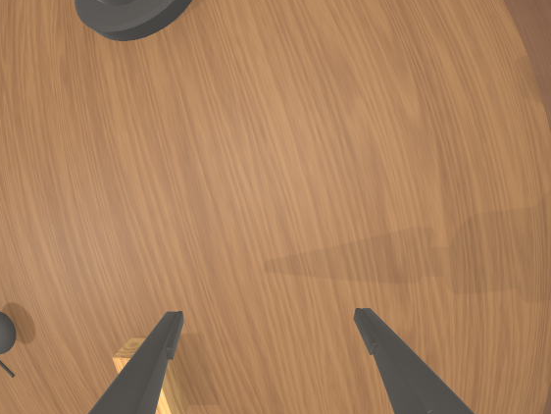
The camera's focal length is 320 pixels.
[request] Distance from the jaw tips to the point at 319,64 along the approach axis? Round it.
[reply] Approximately 7 cm.
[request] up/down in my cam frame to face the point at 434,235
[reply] The gripper should go up.
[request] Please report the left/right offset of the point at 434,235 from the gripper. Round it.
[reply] 10 cm right to line up with the point at 434,235.
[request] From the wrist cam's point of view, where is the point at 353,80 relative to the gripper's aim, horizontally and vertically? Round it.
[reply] 5 cm right and 11 cm up should do it.
